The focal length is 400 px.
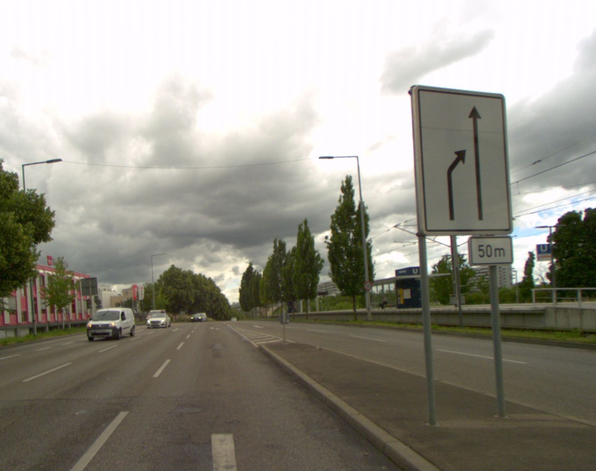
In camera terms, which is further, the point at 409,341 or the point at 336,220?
the point at 336,220

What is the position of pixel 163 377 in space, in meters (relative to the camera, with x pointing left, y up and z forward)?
(3.15, -3.30, 8.59)

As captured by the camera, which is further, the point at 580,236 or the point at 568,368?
the point at 580,236

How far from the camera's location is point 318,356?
10951 millimetres

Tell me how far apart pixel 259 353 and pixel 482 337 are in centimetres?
846

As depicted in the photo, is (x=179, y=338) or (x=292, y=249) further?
(x=292, y=249)

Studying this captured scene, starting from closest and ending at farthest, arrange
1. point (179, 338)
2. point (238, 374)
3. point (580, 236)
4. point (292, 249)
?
point (238, 374) < point (179, 338) < point (292, 249) < point (580, 236)

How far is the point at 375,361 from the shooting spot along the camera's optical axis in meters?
10.9

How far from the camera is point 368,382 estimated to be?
24.1 feet

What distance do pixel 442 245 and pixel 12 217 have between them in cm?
1763

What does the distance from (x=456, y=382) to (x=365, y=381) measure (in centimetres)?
193

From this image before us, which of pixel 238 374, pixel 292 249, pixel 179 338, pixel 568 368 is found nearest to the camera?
pixel 238 374

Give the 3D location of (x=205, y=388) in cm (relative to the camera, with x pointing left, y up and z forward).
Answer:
(180, -296, 726)

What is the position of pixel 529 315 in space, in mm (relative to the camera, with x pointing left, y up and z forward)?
(-11565, -4373, 23392)

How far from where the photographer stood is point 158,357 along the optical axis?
1207 centimetres

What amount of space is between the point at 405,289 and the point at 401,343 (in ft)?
75.7

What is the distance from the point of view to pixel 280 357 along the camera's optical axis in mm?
10754

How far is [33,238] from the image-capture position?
1901 centimetres

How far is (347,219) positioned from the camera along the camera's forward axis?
101ft

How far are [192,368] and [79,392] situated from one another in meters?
3.51

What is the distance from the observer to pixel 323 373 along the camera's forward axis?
8.38m

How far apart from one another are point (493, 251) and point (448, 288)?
169 ft

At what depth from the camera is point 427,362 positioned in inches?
428
